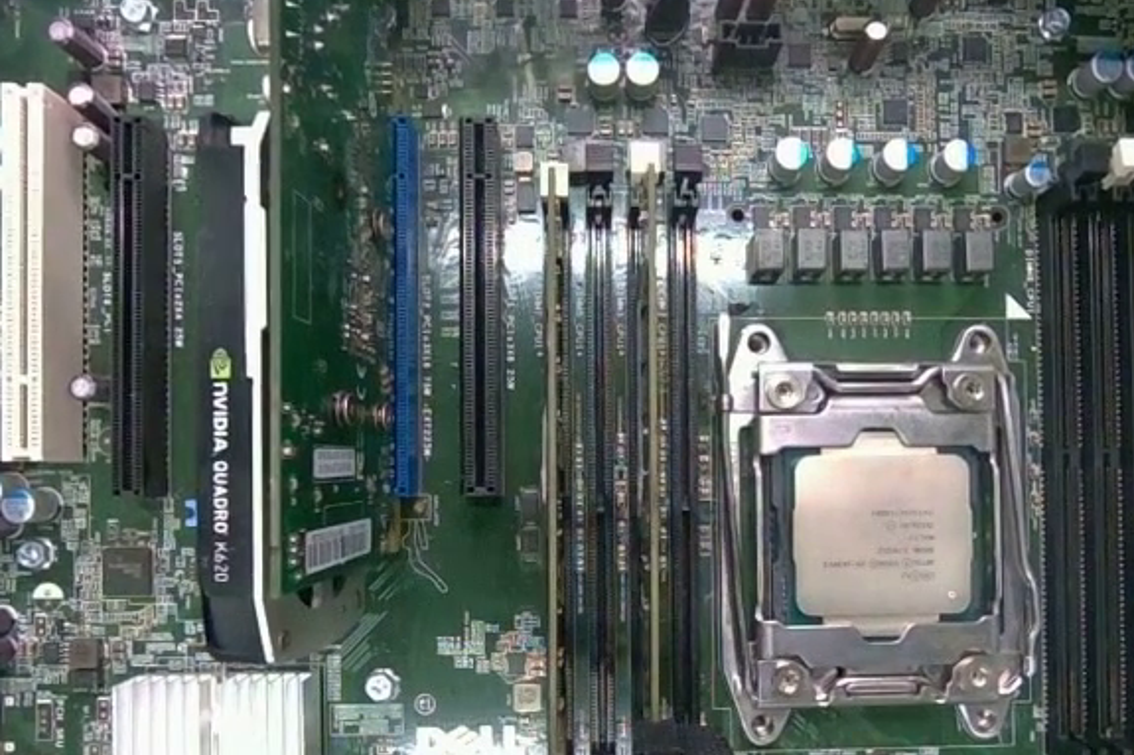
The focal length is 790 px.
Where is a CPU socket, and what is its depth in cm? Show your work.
Pixel: (878, 580)
Opposite edges: (720, 531), (1026, 531)
Size in the image = 1026 - 720 = 306 px
Actual size: about 7.5 cm
Depth = focal length * actual size / size in the image = 790 * 7.5 / 306 = 19.4 cm
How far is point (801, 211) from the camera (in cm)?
19.4
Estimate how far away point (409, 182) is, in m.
0.19
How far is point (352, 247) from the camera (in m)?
0.15
